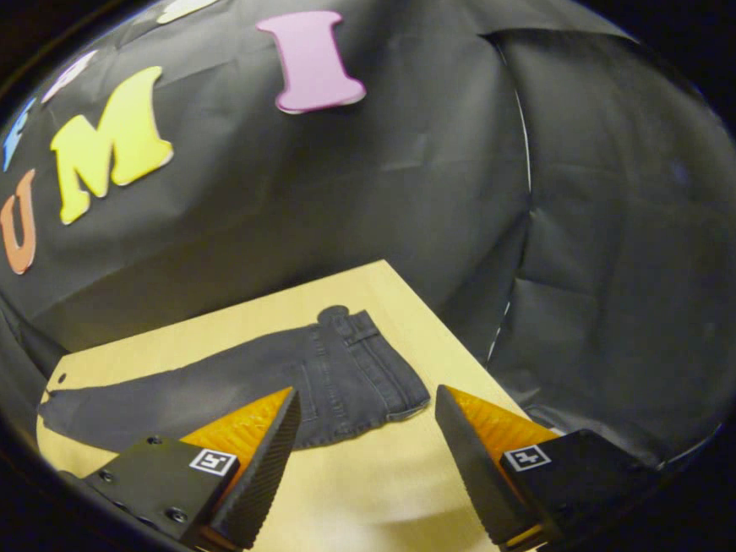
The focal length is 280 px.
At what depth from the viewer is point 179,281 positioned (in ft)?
1.55

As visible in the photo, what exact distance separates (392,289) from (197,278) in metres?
0.40

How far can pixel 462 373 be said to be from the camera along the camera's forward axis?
0.28 meters

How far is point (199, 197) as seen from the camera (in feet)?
1.33

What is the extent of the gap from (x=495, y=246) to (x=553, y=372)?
1.715ft

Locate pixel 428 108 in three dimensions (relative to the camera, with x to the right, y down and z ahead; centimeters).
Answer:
(12.8, -39.9, 45.1)

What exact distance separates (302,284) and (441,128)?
486mm

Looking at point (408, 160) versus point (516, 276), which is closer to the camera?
point (408, 160)

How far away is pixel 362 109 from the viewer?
0.43m

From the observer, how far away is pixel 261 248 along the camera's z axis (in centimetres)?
50.7

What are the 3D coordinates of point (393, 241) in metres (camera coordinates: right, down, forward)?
(0.056, -0.087, 0.588)

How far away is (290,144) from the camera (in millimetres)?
423

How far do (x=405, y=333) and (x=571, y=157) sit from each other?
578 mm

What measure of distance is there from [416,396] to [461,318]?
522 millimetres

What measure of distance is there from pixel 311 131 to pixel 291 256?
288 millimetres

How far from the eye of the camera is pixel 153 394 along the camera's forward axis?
26.5 centimetres

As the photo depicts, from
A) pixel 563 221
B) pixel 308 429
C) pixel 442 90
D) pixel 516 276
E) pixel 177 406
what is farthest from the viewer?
pixel 516 276

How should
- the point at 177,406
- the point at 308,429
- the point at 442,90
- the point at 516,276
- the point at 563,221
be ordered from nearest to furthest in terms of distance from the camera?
the point at 308,429
the point at 177,406
the point at 442,90
the point at 563,221
the point at 516,276

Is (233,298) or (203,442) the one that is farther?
(233,298)

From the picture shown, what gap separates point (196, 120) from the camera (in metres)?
0.34

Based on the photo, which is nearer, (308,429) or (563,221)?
(308,429)

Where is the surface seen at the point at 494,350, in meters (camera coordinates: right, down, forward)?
(0.446, 0.293, 0.837)

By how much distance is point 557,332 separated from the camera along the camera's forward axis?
629 millimetres
